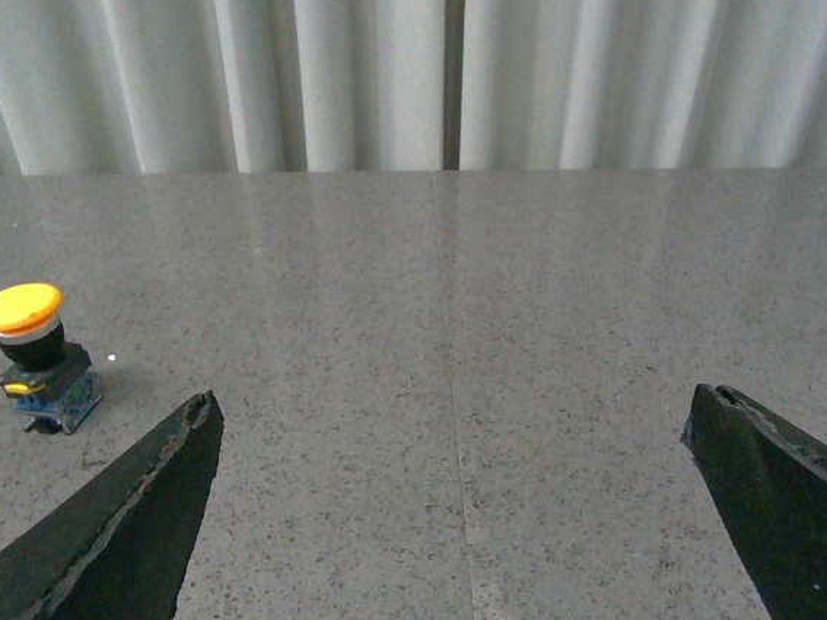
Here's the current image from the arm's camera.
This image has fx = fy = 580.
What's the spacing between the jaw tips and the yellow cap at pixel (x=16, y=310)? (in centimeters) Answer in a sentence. From the fingertips, the distance to the yellow cap at pixel (x=16, y=310) comes to 26.1cm.
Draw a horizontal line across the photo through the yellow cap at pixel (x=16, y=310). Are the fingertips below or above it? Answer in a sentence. In the photo, the fingertips are below the yellow cap at pixel (x=16, y=310).
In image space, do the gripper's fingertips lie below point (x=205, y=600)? No.
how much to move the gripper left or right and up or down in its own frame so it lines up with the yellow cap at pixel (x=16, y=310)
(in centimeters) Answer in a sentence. To center the yellow cap at pixel (x=16, y=310) on the tool axis, the gripper moves 19.0cm left and 8.4cm down.
